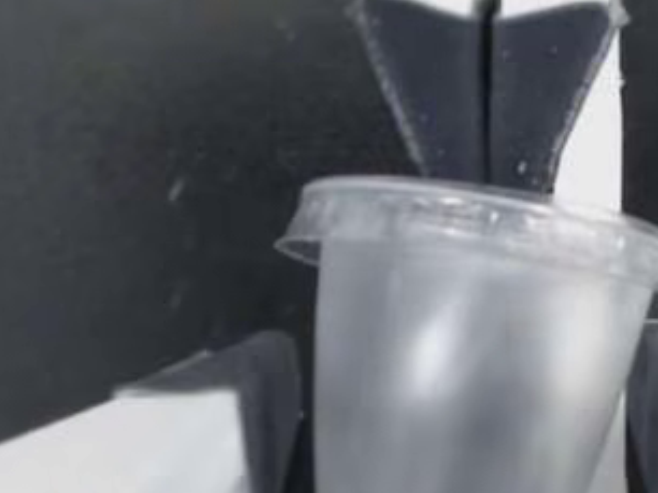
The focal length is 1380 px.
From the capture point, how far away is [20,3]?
7.89 inches

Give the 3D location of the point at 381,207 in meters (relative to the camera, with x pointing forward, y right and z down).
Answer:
(0.114, 0.004, -0.003)

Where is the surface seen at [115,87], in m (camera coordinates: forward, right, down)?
(0.192, -0.029, -0.022)

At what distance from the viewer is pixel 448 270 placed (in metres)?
0.111

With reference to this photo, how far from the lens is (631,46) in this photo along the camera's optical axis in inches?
7.29

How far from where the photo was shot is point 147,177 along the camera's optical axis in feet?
0.605

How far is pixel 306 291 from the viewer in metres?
0.174

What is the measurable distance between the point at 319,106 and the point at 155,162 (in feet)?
0.075

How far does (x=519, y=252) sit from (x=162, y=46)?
0.096 metres

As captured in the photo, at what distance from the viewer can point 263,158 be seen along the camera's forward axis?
18.3 cm

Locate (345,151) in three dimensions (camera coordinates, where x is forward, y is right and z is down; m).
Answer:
(0.182, 0.002, -0.012)

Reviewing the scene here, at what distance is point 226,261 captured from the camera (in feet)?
0.581

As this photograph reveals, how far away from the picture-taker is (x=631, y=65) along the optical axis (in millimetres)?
184

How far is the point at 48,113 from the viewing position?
0.627 ft

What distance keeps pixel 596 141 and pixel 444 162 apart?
4.6 centimetres

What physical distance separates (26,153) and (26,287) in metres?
0.020

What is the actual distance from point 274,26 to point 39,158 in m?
0.036
